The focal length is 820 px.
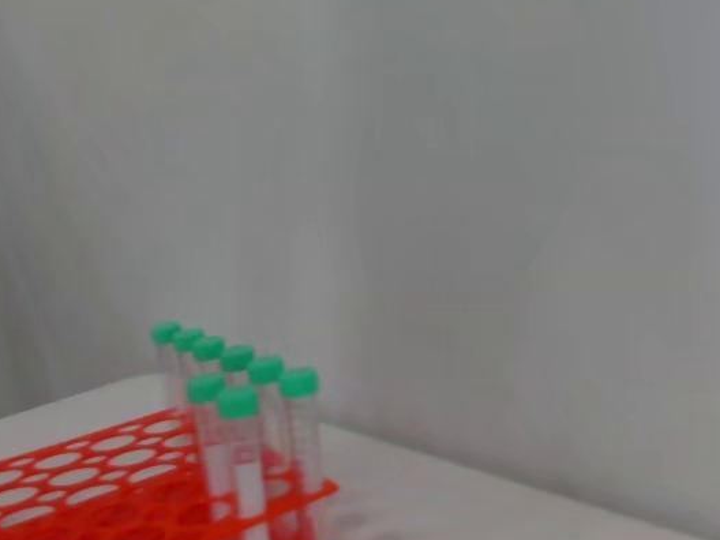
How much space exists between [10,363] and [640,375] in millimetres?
937

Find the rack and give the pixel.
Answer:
(109,507)

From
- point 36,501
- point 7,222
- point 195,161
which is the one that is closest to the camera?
point 36,501

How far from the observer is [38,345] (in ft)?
3.560

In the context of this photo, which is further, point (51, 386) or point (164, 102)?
point (51, 386)

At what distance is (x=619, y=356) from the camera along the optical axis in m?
0.510

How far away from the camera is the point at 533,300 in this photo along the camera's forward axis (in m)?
0.542

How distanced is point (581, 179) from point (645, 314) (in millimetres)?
88

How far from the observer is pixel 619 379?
1.687 feet

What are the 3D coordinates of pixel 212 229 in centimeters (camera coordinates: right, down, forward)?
(-13.7, -3.7, 76.4)

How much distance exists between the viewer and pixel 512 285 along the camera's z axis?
55.1 centimetres

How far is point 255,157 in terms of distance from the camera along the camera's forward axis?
699 millimetres

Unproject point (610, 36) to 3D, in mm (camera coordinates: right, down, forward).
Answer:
(140, -131, 468)

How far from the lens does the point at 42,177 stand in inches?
38.31

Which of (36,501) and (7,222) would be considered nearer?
(36,501)

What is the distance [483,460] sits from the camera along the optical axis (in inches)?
23.81

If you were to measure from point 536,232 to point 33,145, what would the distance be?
2.206 feet
